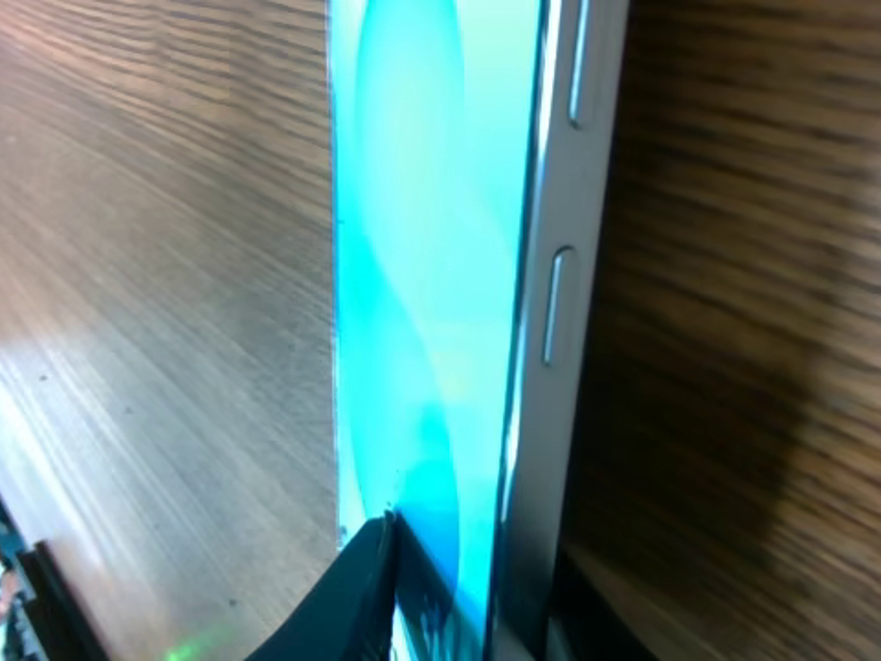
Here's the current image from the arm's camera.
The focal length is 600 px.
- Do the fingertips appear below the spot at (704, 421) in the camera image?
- Yes
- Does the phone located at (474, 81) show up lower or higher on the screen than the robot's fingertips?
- Higher
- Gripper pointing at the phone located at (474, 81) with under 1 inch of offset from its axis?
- No
